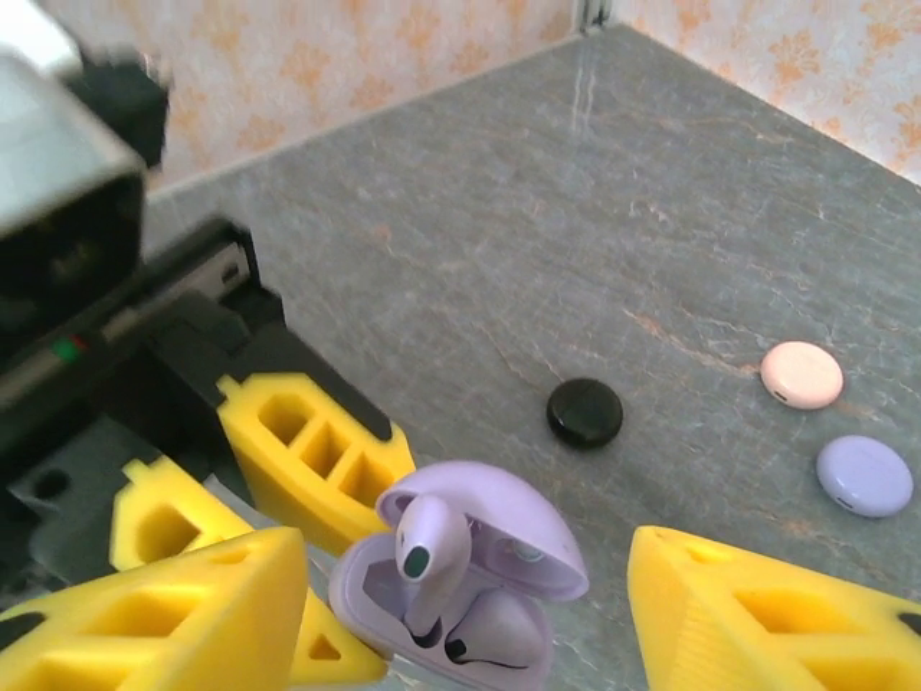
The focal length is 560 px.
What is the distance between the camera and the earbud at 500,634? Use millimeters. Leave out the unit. 107
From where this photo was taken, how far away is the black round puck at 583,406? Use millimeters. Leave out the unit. 364
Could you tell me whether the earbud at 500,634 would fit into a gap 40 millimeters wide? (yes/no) yes
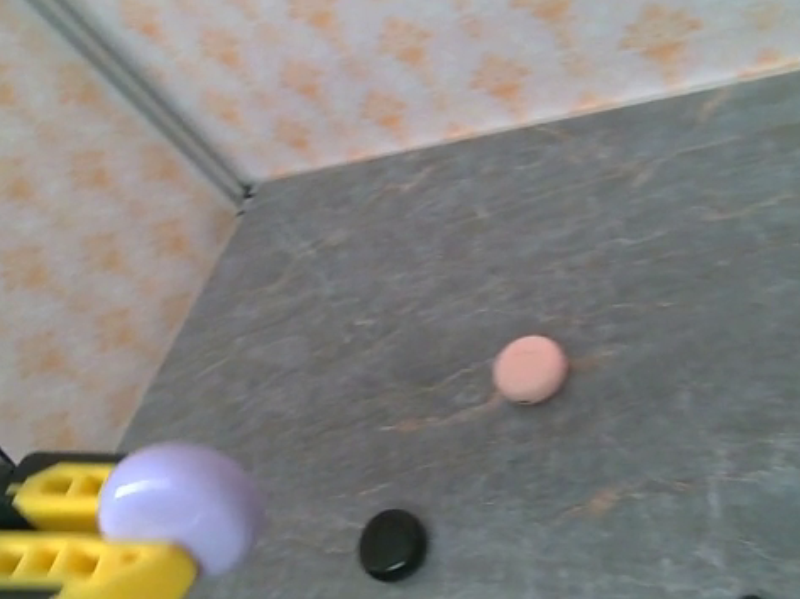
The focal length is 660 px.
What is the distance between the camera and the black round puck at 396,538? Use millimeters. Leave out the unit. 436
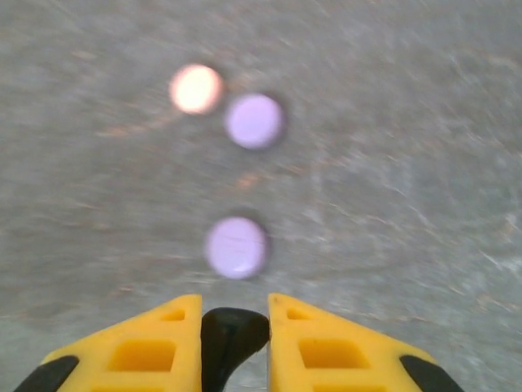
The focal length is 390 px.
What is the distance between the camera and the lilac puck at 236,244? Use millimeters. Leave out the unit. 304
